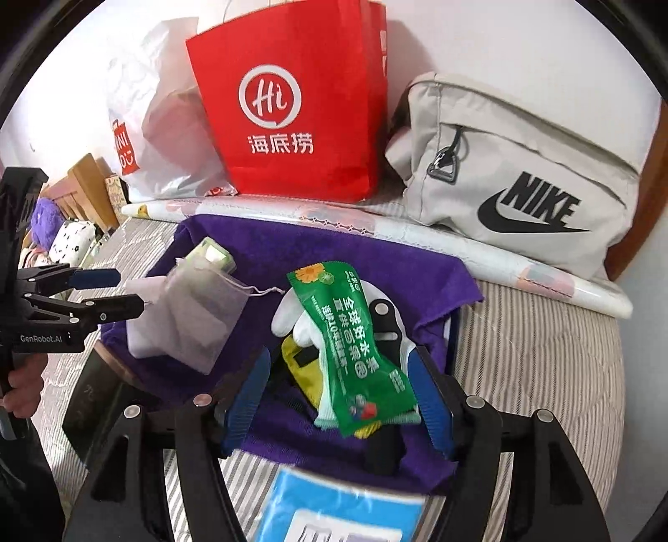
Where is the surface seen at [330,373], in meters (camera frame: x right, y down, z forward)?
(-0.006, 0.058, 0.160)

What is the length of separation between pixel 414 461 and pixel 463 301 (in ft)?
0.44

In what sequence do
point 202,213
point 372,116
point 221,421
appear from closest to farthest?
point 221,421, point 372,116, point 202,213

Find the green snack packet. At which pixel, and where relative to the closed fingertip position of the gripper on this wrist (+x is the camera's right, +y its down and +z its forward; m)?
(355, 346), offset (0.010, 0.006, 0.040)

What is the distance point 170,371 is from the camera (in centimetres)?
19.8

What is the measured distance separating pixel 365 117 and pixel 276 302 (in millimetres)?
217

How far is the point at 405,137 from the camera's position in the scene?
10.30 inches

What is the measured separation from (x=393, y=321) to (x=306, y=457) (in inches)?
4.65

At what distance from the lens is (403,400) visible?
0.15 meters

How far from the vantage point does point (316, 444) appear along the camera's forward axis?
168 mm

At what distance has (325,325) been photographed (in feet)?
0.56

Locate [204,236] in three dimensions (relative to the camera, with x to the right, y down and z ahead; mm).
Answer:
(-174, -62, 297)

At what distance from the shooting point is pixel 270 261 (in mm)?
278

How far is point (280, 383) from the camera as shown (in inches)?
7.86

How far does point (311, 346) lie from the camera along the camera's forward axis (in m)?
0.20

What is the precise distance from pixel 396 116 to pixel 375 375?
1.018 ft

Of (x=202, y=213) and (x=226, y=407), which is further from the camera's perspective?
(x=202, y=213)

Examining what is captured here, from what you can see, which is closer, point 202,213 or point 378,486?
point 378,486
